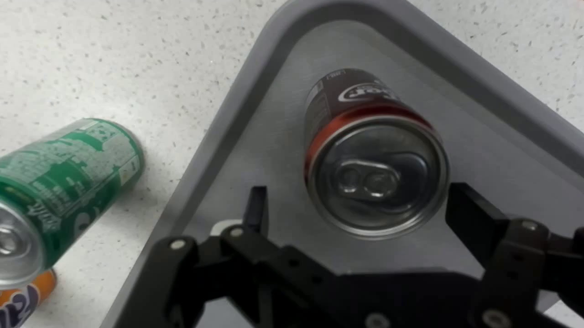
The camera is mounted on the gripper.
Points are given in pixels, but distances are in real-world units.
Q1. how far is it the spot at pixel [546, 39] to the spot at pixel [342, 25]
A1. About 126 mm

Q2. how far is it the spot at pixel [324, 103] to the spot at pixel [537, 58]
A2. About 154 mm

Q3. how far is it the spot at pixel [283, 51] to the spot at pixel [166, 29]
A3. About 74 mm

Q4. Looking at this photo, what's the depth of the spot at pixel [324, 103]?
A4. About 154 mm

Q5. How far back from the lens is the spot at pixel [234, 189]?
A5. About 250 mm

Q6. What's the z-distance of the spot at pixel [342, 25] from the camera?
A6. About 201 mm

